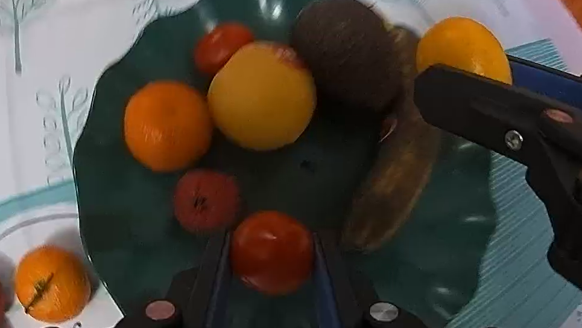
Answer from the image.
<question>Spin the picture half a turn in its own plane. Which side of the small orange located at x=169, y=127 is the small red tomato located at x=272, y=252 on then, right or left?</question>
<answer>left</answer>
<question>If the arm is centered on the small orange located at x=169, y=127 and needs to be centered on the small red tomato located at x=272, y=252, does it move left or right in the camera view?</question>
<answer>right</answer>
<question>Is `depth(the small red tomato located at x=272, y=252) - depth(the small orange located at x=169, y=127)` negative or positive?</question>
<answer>negative</answer>
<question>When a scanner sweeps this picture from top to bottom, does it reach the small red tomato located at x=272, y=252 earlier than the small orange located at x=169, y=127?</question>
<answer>no</answer>
